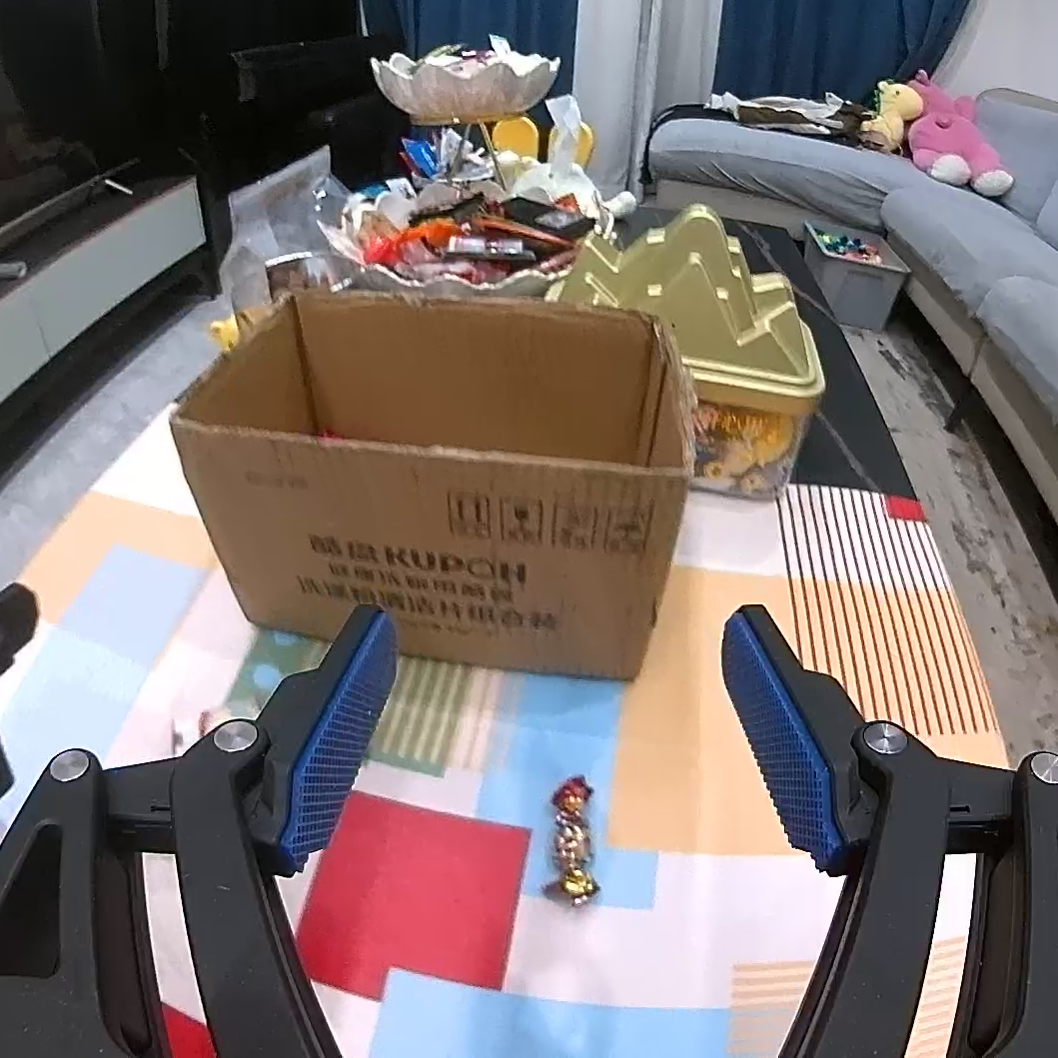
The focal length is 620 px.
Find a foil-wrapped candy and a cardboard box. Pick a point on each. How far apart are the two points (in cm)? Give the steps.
Foil-wrapped candy: pixel (575, 884), depth ≈ 22.6 cm
Cardboard box: pixel (481, 469), depth ≈ 23.4 cm
Offset in the image plane ≈ 19.1 cm
Depth offset = 23.4 - 22.6 = 0.8 cm
Distance = √(offset in the image plane² + depth offset²) = √(19.1² + 0.8²) = 19.1 cm
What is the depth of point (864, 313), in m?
1.578
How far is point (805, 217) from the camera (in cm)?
172.2
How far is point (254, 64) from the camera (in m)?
1.318
